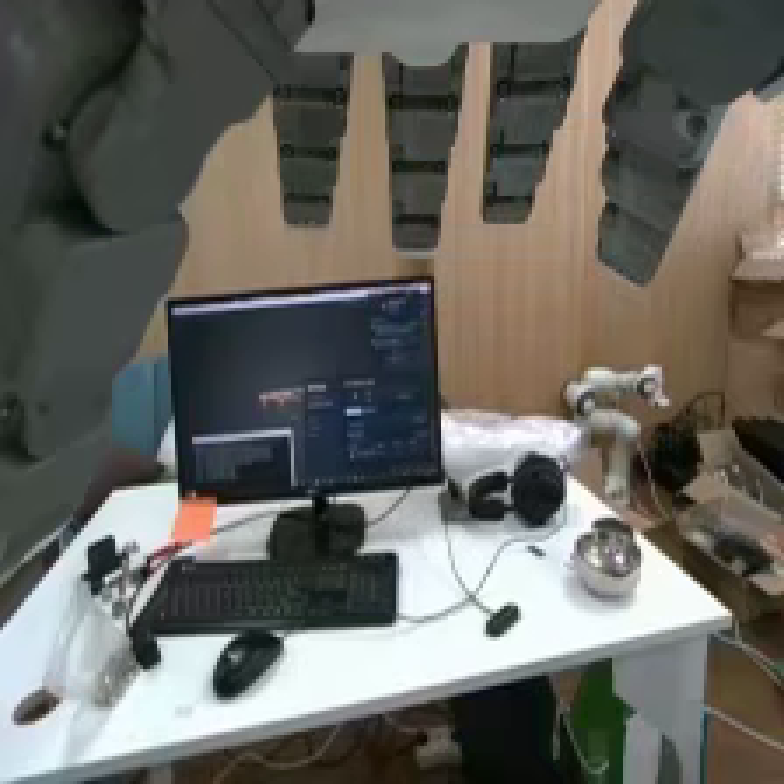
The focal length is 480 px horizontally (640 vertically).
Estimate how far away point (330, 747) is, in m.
1.512
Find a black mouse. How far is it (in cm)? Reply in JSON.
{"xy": [250, 656], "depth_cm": 69.1}
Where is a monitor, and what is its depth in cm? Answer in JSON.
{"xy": [320, 397], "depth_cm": 98.8}
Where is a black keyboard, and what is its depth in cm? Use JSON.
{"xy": [194, 596], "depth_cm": 85.1}
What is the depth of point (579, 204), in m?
2.694
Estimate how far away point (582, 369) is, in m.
2.838
